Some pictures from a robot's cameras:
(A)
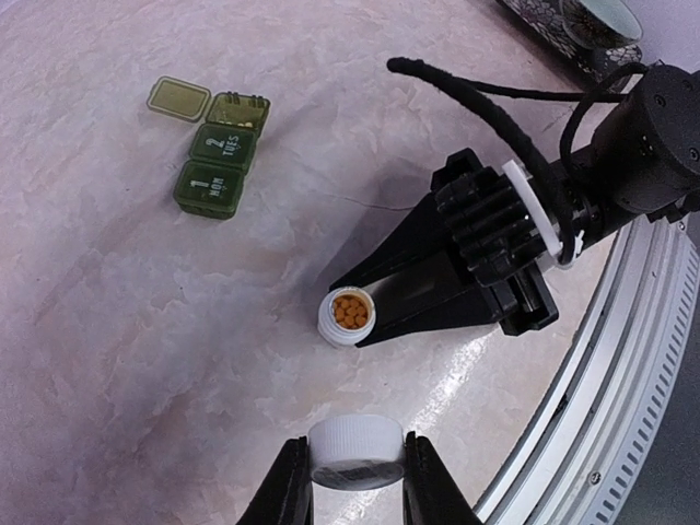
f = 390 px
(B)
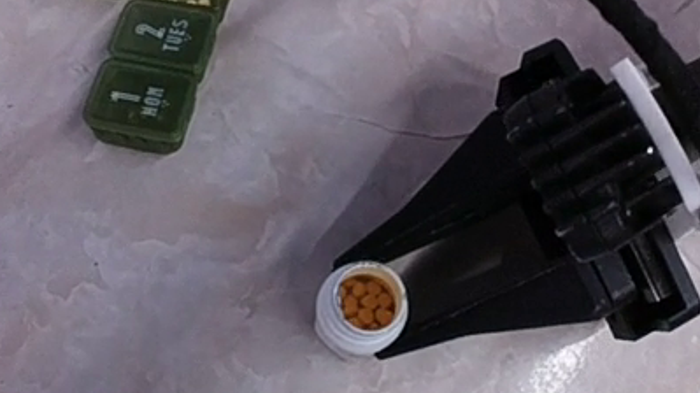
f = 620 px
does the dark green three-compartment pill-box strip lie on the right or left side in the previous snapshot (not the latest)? left
